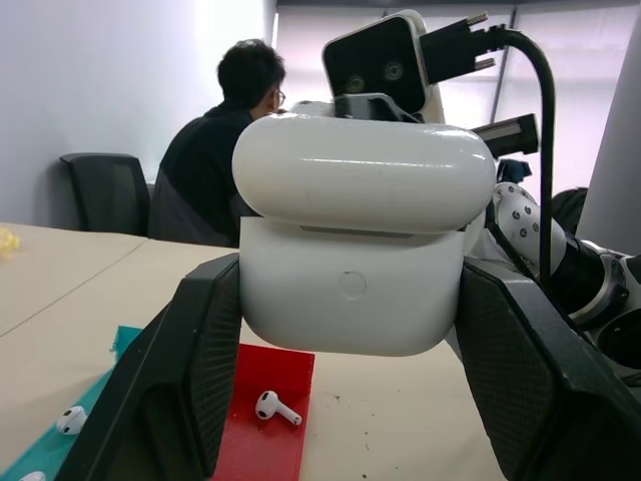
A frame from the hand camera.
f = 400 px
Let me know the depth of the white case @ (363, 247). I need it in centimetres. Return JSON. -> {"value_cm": 8.6}
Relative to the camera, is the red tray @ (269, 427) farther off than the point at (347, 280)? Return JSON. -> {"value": true}
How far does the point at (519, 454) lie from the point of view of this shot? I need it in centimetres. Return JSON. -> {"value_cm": 6.6}
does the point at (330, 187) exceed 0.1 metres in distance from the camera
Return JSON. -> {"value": false}
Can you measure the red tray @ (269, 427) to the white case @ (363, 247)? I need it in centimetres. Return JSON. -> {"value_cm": 25.7}
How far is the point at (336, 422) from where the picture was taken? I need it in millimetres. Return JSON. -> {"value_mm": 329}
